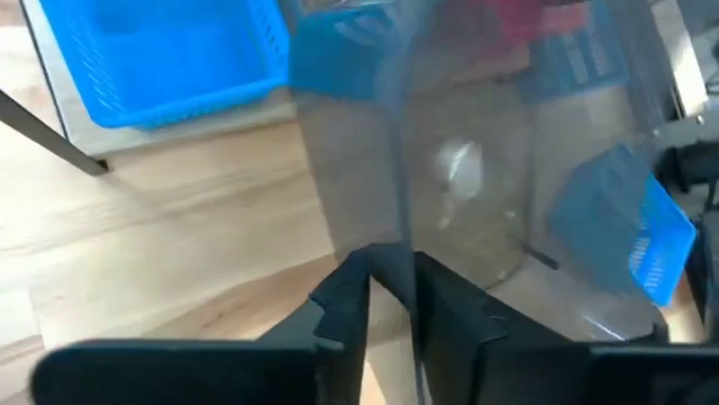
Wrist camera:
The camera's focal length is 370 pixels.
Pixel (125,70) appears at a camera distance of 250 mm.
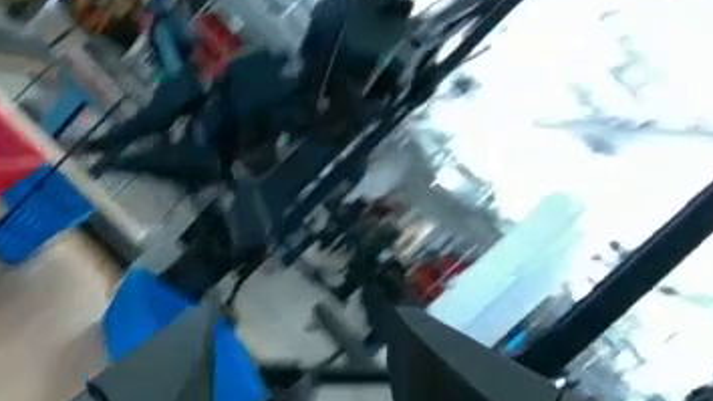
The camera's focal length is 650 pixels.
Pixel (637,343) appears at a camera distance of 3734 mm.
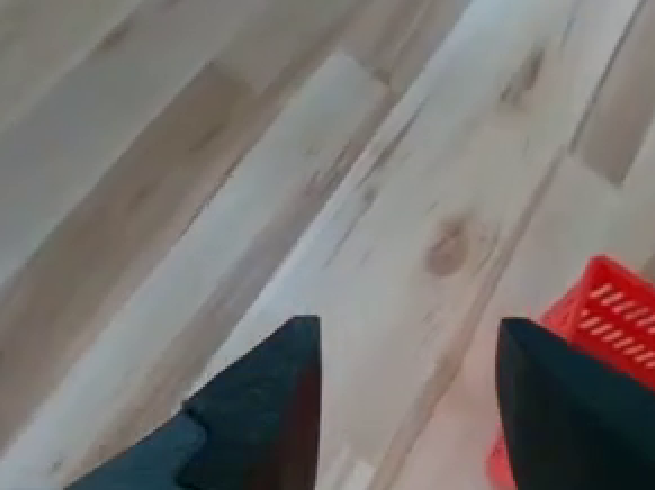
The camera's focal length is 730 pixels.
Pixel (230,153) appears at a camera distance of 353 mm.
